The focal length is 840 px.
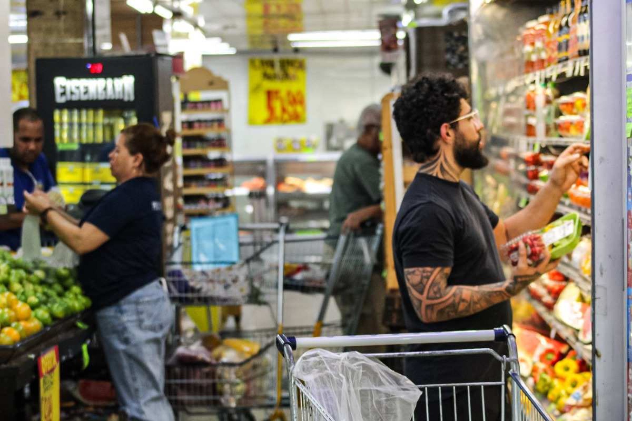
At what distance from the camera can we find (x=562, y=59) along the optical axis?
408 cm

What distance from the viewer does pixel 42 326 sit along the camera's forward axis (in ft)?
12.3

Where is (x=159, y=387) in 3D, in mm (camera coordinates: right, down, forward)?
(-815, 925, 4379)

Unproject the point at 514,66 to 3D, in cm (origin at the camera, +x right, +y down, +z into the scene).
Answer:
(121, -88, 512)

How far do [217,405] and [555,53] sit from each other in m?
2.64

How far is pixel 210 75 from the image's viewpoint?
1068 cm

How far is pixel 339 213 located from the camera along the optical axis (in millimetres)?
6223

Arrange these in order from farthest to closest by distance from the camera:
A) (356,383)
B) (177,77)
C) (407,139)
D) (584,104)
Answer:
(177,77), (584,104), (407,139), (356,383)

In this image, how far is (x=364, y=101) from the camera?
15.5 m

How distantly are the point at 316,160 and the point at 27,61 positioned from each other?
729 cm

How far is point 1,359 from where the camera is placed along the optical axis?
3.27 meters

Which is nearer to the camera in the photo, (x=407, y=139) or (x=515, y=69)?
(x=407, y=139)

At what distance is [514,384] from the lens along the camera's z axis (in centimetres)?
214

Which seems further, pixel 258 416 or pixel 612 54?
pixel 258 416

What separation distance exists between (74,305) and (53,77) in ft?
6.20

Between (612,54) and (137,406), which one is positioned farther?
(137,406)

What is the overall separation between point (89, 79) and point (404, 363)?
122 inches

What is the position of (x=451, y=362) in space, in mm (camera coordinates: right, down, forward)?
(444, 500, 2754)

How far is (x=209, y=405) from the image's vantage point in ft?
15.6

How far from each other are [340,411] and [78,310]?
7.54 ft

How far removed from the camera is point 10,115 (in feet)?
9.37

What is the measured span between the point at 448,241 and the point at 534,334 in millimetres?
2426

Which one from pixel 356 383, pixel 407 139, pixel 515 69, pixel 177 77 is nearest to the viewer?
pixel 356 383
